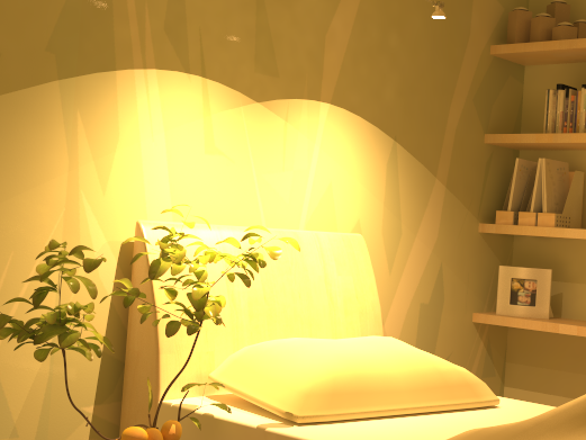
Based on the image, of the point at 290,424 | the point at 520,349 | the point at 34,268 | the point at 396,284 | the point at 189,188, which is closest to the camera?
the point at 290,424

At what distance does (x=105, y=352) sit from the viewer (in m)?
3.03

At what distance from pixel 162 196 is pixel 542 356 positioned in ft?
7.04

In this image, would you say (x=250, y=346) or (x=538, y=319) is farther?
(x=538, y=319)

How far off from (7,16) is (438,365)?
1579 mm

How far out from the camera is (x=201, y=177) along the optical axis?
3.25 m

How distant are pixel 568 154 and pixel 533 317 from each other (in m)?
0.76

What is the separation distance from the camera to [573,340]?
4.37 m

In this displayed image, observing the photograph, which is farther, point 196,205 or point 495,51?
point 495,51

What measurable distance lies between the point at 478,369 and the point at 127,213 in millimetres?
2043

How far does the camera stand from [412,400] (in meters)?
2.87

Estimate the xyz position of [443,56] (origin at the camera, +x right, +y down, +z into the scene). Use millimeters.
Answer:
(634, -688, 4154)

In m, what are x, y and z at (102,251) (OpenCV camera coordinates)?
(-0.55, 0.09, 3.00)

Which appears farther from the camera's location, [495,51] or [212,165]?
[495,51]

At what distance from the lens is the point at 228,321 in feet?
10.3

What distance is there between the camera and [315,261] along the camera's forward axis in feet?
11.5

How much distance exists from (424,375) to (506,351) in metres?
1.77

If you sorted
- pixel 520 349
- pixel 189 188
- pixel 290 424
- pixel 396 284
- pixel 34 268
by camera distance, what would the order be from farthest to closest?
pixel 520 349 → pixel 396 284 → pixel 189 188 → pixel 34 268 → pixel 290 424

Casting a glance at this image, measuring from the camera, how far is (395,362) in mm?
2954

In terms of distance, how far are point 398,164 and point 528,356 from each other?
1210 mm

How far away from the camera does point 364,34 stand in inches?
149

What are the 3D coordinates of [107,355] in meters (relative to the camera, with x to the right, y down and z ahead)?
(-0.54, 0.40, 3.03)

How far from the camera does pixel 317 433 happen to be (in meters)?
2.55
